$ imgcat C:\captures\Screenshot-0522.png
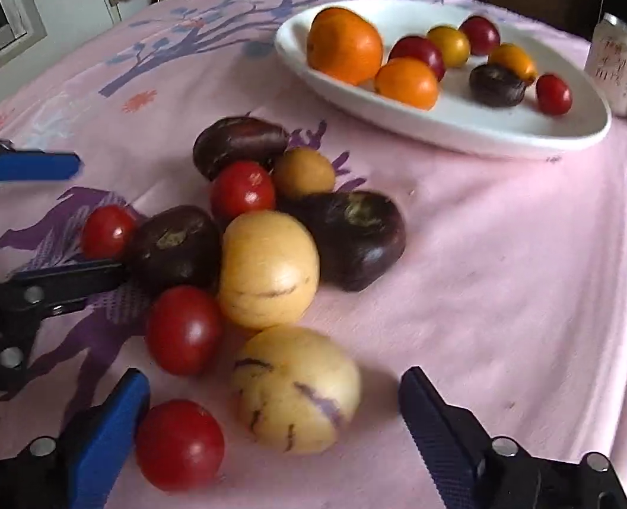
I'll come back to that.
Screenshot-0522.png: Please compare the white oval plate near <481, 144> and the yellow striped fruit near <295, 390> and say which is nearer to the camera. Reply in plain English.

Checking the white oval plate near <481, 144> against the yellow striped fruit near <295, 390>, the one with less depth is the yellow striped fruit.

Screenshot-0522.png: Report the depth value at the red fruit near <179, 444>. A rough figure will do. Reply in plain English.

The camera is separated from the red fruit near <179, 444> by 9 cm.

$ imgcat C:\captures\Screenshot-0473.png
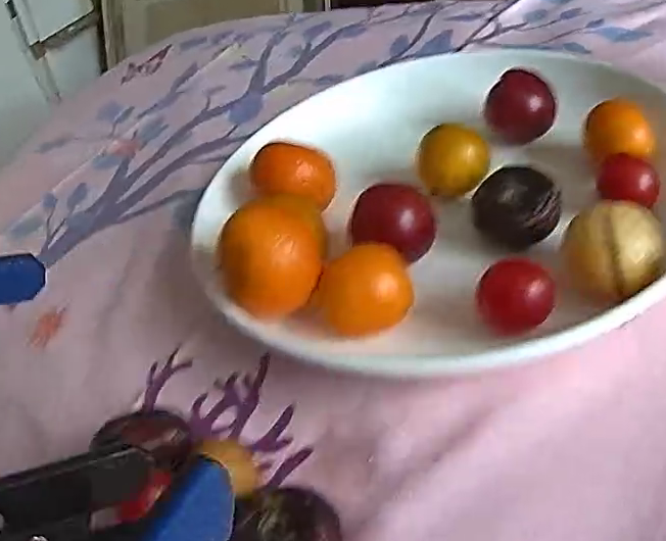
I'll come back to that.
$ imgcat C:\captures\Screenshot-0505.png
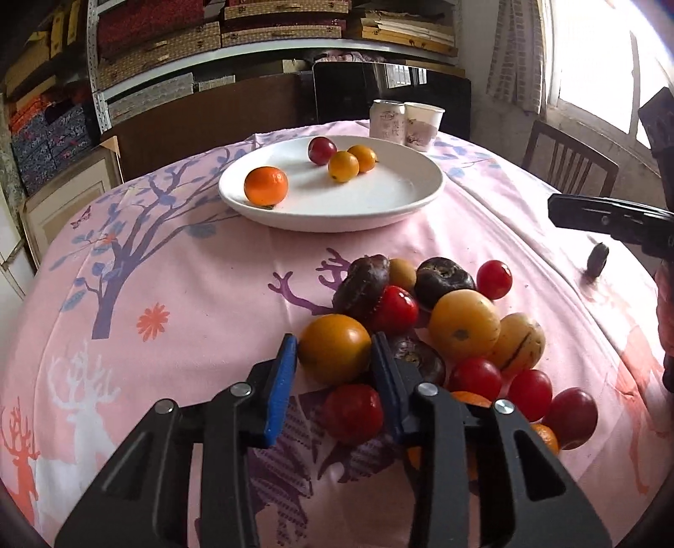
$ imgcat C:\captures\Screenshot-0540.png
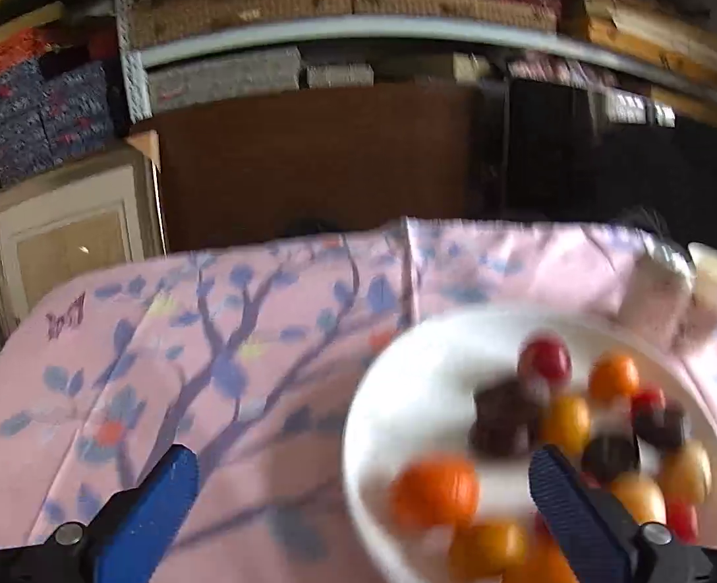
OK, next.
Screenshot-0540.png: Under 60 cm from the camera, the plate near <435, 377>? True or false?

True

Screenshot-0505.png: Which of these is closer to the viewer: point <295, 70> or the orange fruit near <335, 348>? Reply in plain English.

In the comparison between point <295, 70> and the orange fruit near <335, 348>, the closer to the camera is the orange fruit near <335, 348>.

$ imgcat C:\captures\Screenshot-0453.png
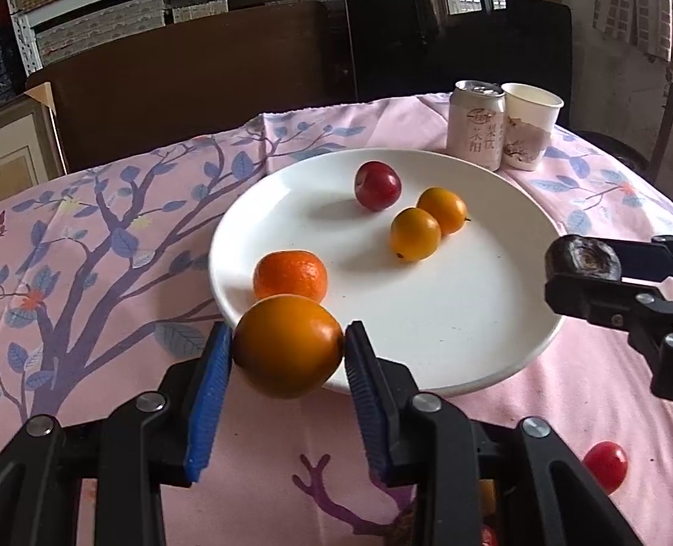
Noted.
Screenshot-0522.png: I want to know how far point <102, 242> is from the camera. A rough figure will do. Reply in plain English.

Point <102, 242> is at a depth of 14 cm.

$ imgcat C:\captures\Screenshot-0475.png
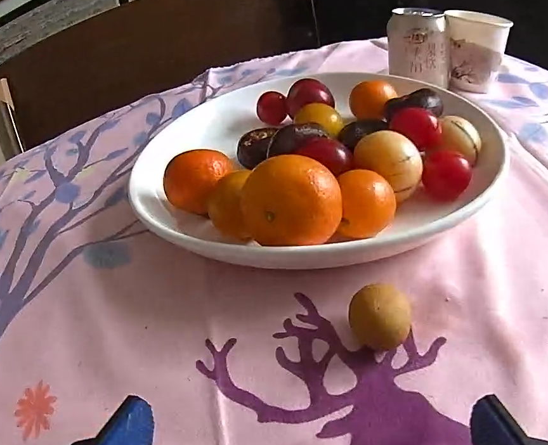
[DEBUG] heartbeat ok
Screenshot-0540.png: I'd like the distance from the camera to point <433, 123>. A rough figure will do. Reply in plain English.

The range from the camera to point <433, 123> is 93 cm.

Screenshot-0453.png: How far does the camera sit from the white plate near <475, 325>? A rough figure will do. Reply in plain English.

The range from the camera to the white plate near <475, 325> is 23 cm.

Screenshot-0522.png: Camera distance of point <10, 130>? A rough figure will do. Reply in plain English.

The estimated depth of point <10, 130> from the camera is 26 cm.

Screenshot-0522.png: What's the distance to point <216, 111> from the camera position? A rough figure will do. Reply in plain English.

Point <216, 111> appears at a camera distance of 23 cm.

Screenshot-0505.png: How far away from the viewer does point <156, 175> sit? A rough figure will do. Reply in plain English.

From the lens, point <156, 175> is about 38 cm away.

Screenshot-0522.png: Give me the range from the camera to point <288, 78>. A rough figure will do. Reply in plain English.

Point <288, 78> appears at a camera distance of 25 cm.

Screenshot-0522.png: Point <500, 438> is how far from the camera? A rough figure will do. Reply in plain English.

The distance from the camera to point <500, 438> comes out to 7 cm.

